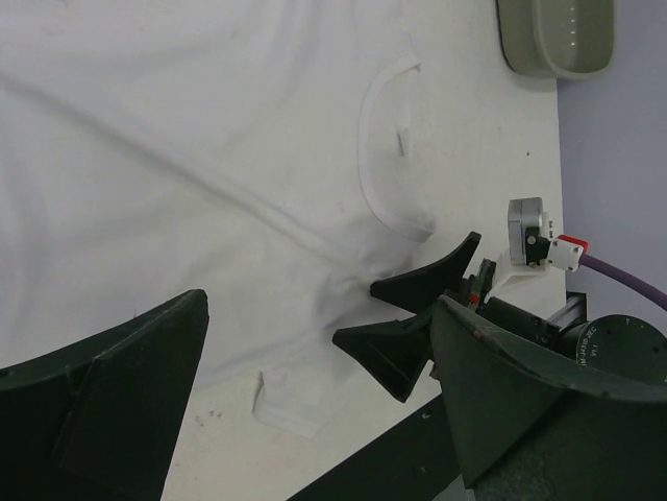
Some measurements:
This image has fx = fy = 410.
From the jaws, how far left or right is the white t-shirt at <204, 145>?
96 millimeters to the left
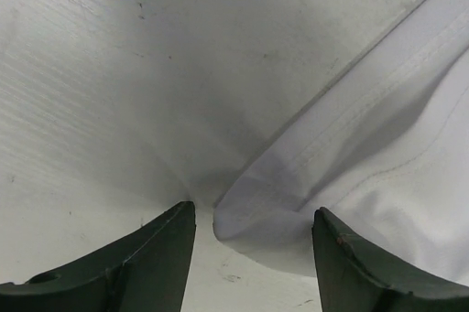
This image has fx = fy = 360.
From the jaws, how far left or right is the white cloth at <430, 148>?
71 millimeters to the right
